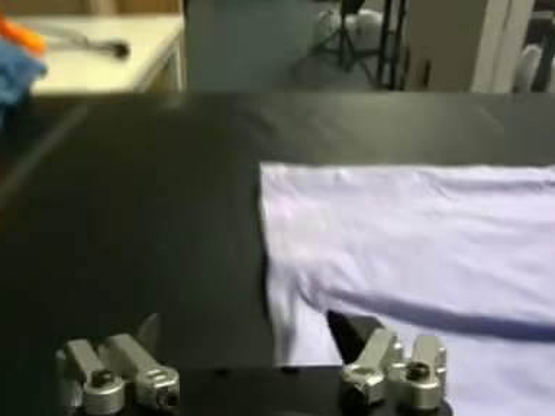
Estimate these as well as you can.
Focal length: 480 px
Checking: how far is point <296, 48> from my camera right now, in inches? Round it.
145 in.
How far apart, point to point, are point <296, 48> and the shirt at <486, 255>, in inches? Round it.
141 in.
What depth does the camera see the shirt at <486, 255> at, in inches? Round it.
14 in.
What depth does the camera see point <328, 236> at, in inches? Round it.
14 in.
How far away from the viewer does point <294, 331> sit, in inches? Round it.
11 in.
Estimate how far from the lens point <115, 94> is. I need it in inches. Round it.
23 in.
